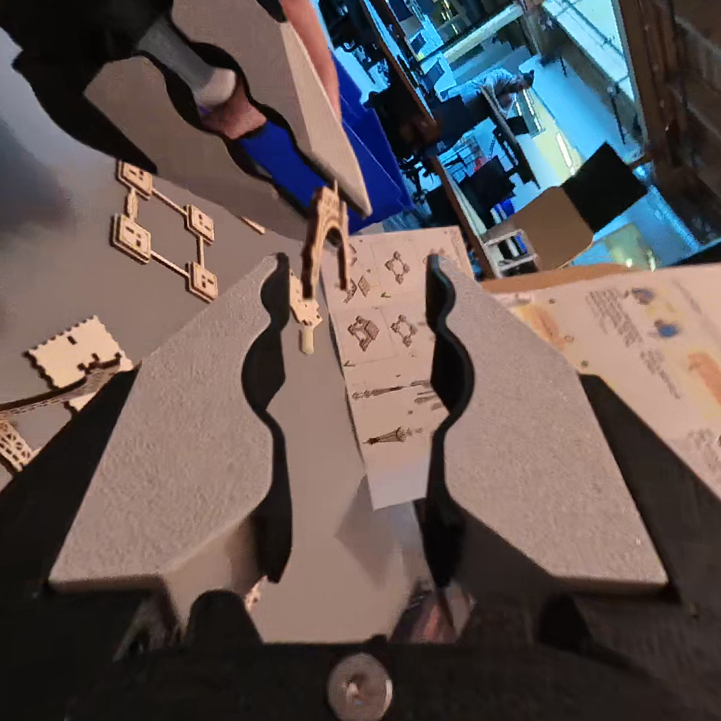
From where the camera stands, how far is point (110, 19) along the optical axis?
0.181 m

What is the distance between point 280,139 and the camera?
0.499 m

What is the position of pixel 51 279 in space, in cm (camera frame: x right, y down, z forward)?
(-15.0, -4.1, 26.1)

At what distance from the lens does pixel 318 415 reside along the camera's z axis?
43.4cm

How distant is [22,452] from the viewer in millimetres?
214

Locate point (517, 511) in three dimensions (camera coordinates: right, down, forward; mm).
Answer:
(20, 19, 72)

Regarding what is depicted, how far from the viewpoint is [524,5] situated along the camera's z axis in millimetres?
3206

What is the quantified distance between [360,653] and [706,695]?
3.4cm

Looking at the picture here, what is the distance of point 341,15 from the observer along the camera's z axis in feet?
12.774

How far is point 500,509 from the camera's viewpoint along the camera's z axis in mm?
73

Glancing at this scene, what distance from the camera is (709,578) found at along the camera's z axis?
0.216ft

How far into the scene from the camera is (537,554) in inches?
2.66

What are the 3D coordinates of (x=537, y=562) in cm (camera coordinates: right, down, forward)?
(2.0, 2.3, 6.7)
